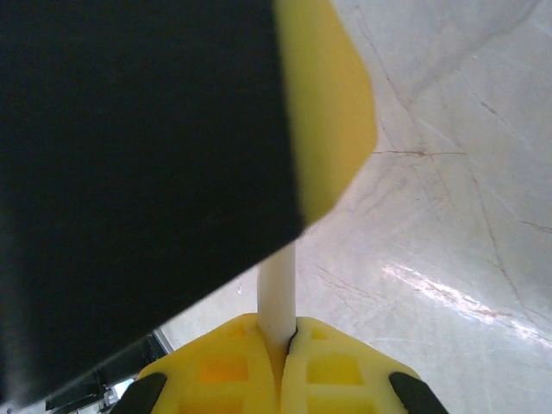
What is the depth value of the surface at (543, 178)?
[a] 27.1 cm
[b] 47.9 cm
[c] 15.3 cm
[d] 8.6 cm
Answer:
[d] 8.6 cm
What's the depth to the surface at (224, 297)?
[a] 25.6 cm
[b] 51.9 cm
[c] 213.8 cm
[d] 105.4 cm
Answer:
[a] 25.6 cm
20 cm — is the surface at (191, 323) closer than that to the camera?
[a] No
[b] Yes
Answer:
[a] No
